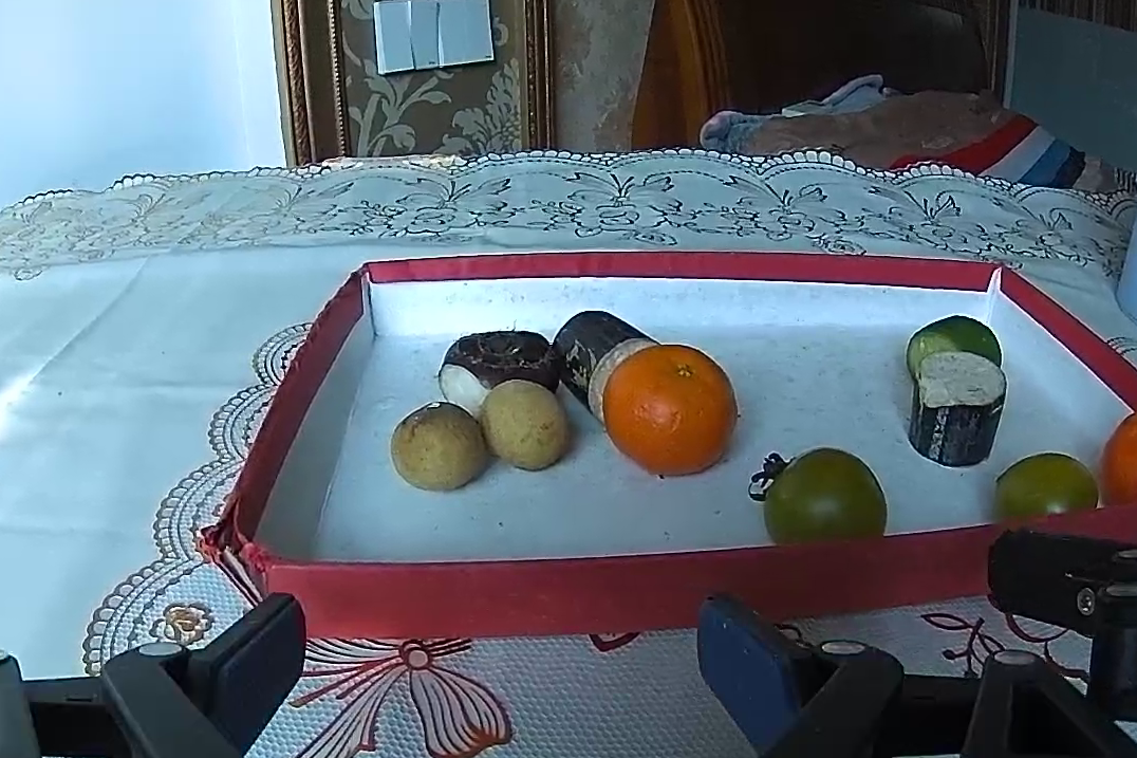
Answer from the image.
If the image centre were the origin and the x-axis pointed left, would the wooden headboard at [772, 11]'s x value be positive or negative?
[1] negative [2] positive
[1] negative
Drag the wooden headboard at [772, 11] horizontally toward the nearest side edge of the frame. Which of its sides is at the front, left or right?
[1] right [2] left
[1] right
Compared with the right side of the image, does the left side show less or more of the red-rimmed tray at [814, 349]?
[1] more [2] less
[2] less
